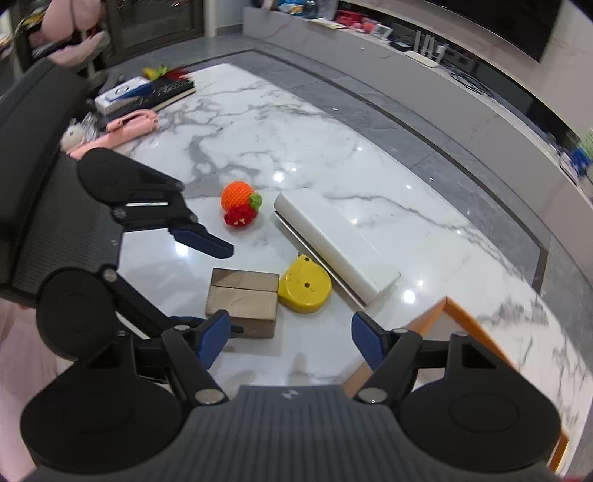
What depth would a depth sensor at the camera report for the spot at pixel (271, 190)? (Unit: cm) Its depth is about 33.6 cm.
So how far away from us is the spot at pixel (494, 103) in this picture? (Unit: cm) It's about 95.0 cm away.
Depth reading at the spot at pixel (374, 343)? (Unit: cm) Around 10.0 cm.
Quick sanity check: the spot at pixel (196, 39) more than 90 cm out from the camera? Yes or no? Yes.
What depth does the camera see the spot at pixel (397, 317) at? (Unit: cm) About 25.8 cm.
Based on this photo, what's the distance between the spot at pixel (494, 103) and the spot at pixel (135, 318)? (Unit: cm) I'd say 152.6 cm.
